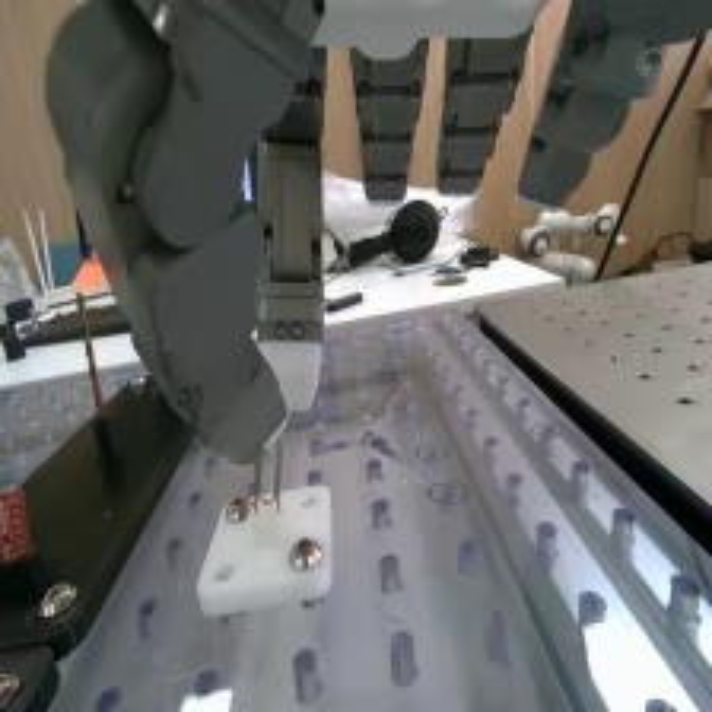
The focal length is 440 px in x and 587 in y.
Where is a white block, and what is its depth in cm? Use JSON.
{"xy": [265, 586], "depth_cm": 12.4}
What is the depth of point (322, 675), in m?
0.106
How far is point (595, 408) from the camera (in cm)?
19.5
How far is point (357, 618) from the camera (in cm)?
11.8
